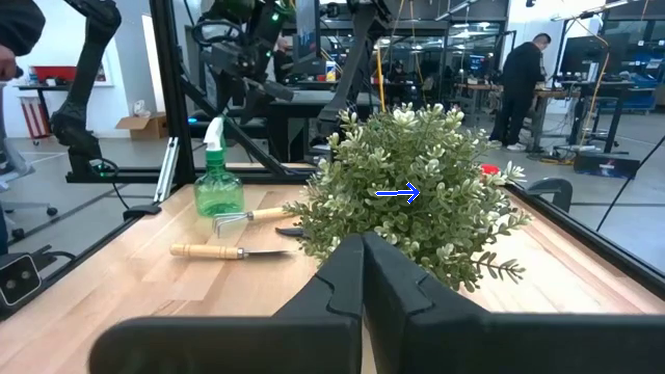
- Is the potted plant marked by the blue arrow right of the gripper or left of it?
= right
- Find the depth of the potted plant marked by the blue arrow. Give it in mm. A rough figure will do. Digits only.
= 238
